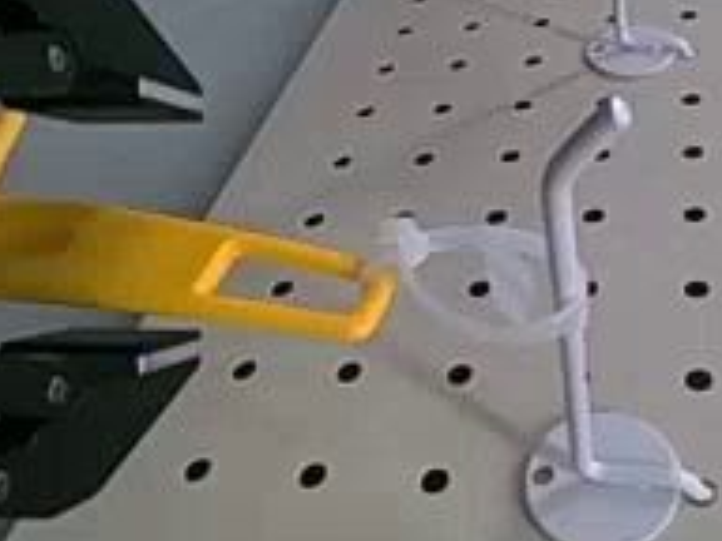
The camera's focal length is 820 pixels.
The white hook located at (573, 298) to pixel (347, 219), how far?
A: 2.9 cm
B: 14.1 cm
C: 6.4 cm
B
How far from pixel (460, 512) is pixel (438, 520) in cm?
0.5 cm
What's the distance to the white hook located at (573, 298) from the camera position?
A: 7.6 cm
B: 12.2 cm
B
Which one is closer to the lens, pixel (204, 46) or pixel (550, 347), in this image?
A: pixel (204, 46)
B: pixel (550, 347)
B
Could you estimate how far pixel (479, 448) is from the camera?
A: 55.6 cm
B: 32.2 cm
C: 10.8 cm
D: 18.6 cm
D
